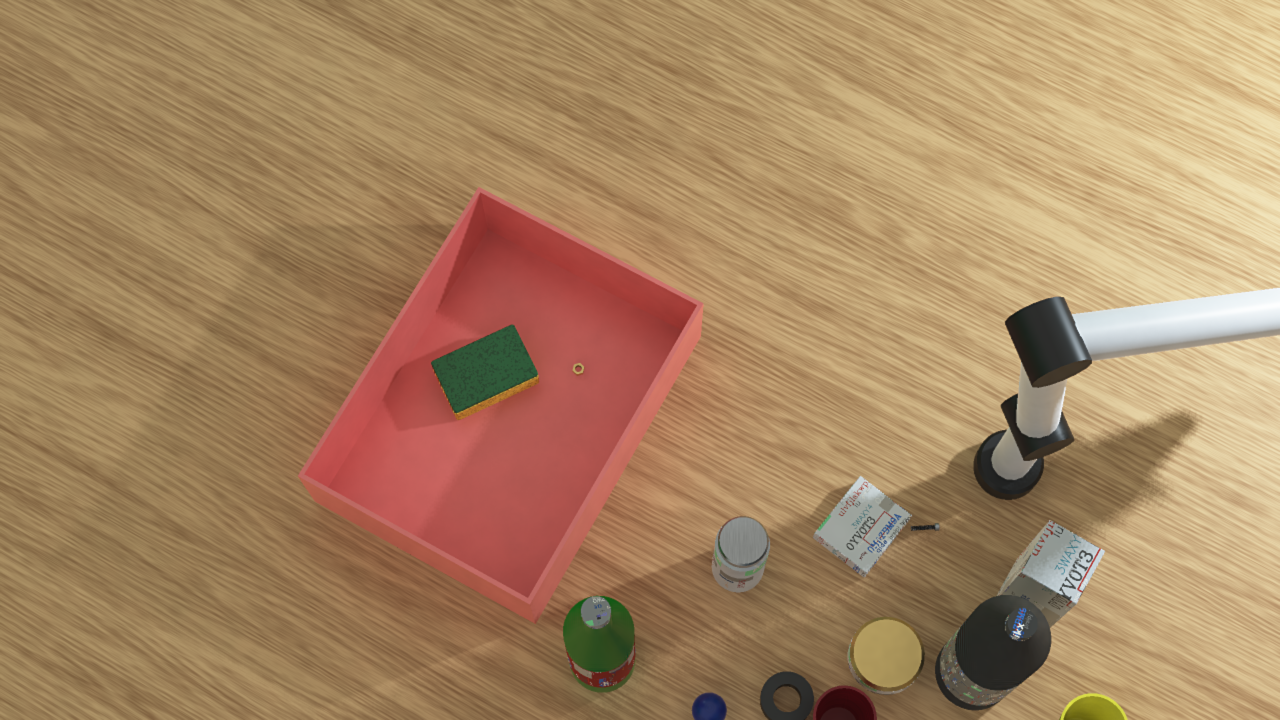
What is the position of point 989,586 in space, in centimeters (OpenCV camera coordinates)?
(40.6, 26.3, 228.6)

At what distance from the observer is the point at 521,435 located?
2.341 meters

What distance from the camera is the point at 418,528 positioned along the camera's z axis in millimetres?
2306

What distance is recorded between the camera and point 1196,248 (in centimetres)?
241.4

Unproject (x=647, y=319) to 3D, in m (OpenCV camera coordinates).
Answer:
(0.009, -0.049, 2.385)

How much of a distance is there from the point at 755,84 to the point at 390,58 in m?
0.463

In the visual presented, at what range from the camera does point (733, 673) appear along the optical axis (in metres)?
2.256

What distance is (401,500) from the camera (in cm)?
231.7

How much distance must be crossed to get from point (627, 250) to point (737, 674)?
21.05 inches

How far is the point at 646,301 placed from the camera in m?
2.351

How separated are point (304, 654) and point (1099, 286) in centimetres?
104.6

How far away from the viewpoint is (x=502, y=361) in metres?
2.331

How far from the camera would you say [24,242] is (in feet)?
7.944

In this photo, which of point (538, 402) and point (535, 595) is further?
point (538, 402)

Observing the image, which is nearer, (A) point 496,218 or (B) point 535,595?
(B) point 535,595

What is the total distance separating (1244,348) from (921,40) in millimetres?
554

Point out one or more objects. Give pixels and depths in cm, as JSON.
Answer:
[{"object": "sponge", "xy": [485, 372], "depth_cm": 232.7}, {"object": "box", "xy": [862, 526], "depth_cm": 228.0}]
